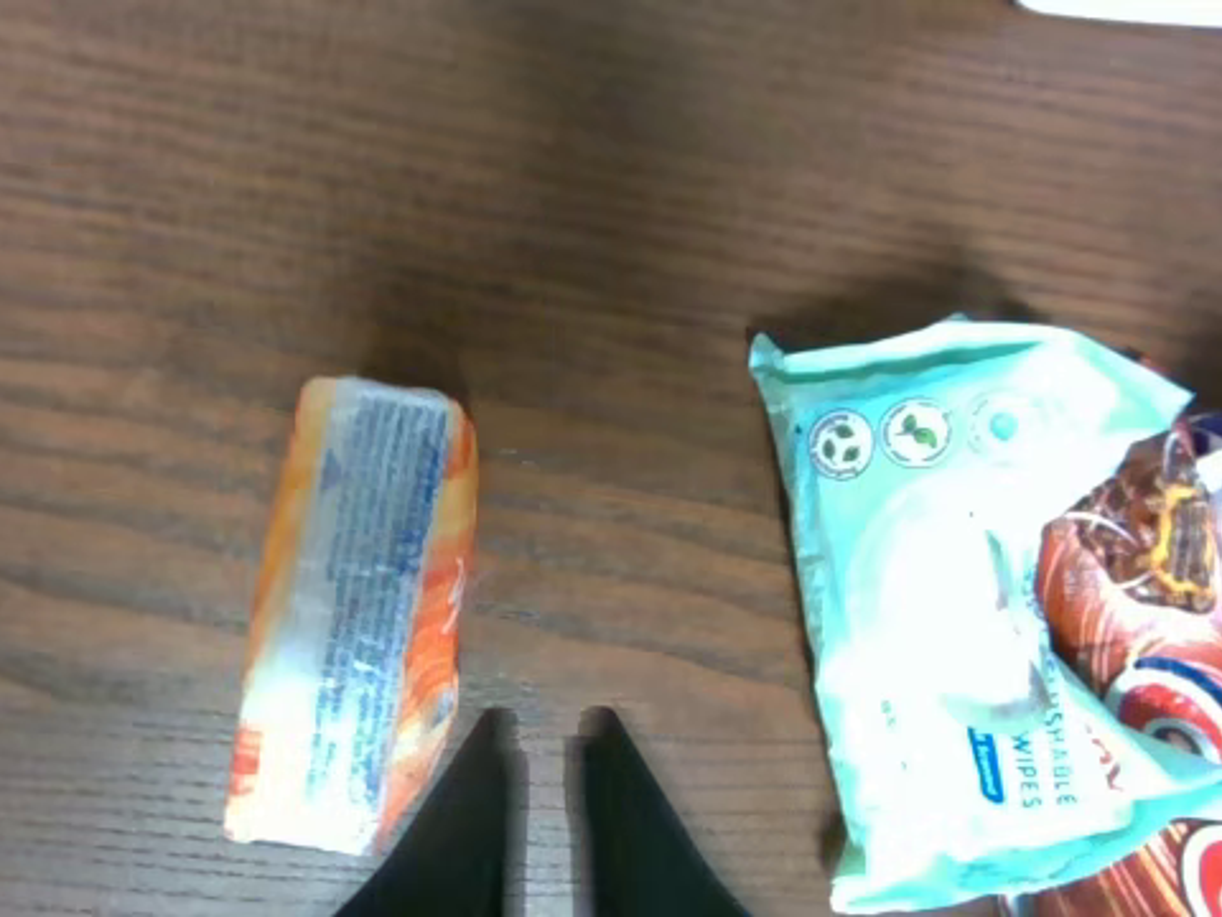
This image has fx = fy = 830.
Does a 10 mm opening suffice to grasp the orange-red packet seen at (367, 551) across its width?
nope

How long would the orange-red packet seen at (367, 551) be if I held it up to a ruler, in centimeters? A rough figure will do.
7

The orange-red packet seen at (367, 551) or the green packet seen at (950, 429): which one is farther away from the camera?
green packet

